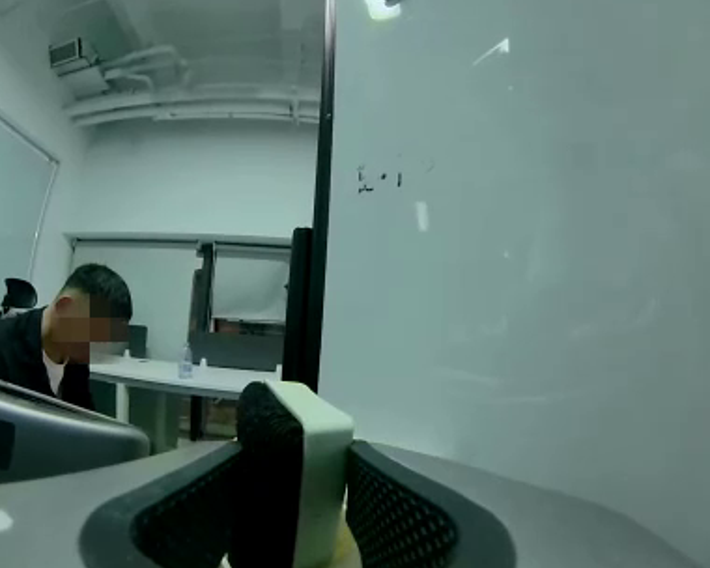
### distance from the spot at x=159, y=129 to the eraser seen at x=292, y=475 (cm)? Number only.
302.1

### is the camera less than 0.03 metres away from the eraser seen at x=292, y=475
no

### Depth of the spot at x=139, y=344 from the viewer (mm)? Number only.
1678

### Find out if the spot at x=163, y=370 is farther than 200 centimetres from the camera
no

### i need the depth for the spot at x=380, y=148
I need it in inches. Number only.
8.1

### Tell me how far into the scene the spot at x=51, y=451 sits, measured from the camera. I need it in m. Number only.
0.057

